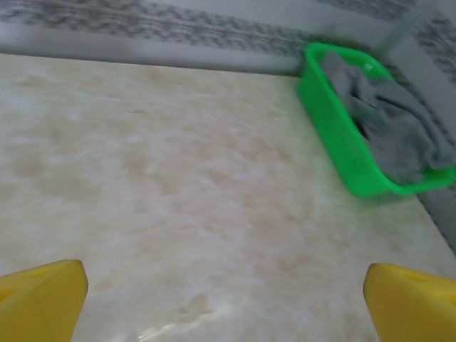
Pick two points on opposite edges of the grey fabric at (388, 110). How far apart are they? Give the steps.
True size: about 14.2 cm
Edge pixels: (362, 129), (411, 95)
Apparent size = sqrt((411 - 362)^2 + (129 - 95)^2) = 60 px
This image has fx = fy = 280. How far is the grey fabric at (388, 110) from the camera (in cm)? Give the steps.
Distance from the camera = focal length * true size / apparent size = 280 * 14.2 / 60 = 66.3 cm
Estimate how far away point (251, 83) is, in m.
0.618
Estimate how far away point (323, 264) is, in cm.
45.4
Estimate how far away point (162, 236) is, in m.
0.375
